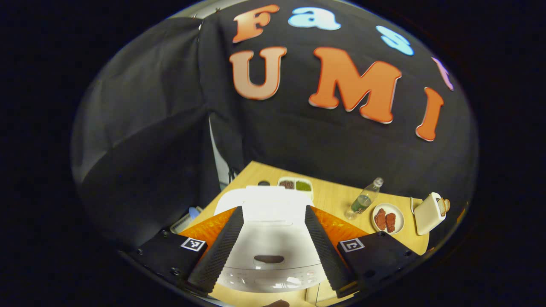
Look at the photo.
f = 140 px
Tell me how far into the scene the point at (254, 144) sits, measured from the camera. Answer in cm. It's about 84 centimetres away.
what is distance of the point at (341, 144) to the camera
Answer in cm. Roughly 55 centimetres.
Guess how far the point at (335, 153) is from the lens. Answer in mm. Somewhere near 585 millimetres.
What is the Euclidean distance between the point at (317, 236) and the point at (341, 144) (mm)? 540 millimetres or so.
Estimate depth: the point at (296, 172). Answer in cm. Roughly 77 centimetres.
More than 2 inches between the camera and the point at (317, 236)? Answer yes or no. yes
